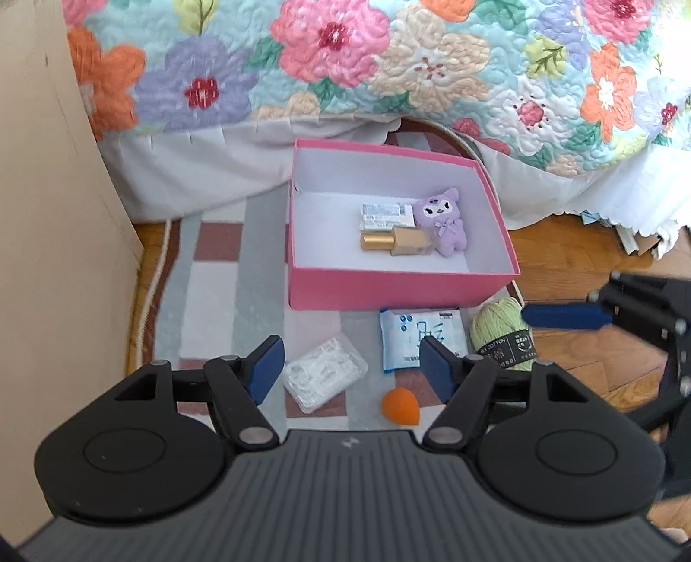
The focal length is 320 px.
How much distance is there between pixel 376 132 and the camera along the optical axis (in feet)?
1.616

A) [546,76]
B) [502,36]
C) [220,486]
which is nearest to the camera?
[220,486]

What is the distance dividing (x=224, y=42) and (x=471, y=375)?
406mm

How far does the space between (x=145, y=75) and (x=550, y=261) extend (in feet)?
2.405

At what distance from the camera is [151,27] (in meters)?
0.215

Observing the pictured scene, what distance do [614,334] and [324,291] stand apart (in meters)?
0.630

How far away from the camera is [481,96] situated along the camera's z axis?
1.184ft

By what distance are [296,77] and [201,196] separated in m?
0.217

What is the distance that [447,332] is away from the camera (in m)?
0.411

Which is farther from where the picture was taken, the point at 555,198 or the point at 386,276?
the point at 555,198

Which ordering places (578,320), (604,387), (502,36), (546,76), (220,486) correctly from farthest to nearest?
(604,387) > (546,76) > (502,36) > (578,320) > (220,486)

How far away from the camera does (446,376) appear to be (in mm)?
103

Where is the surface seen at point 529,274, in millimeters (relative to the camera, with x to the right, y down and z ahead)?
(333, 11, 526)

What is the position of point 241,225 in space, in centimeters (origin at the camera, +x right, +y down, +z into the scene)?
(-15.4, -6.2, 44.7)

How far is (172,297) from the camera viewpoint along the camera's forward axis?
37.1 centimetres

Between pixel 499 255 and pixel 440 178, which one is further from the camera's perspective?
pixel 440 178

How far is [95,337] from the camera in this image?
0.249 metres

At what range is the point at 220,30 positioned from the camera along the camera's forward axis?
27.5 centimetres

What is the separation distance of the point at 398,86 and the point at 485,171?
199 millimetres

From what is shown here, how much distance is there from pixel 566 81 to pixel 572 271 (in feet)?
1.366

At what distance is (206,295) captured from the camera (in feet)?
1.259

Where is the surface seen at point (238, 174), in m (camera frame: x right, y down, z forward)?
(-0.159, -0.138, 0.436)

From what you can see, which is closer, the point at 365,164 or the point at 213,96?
the point at 213,96
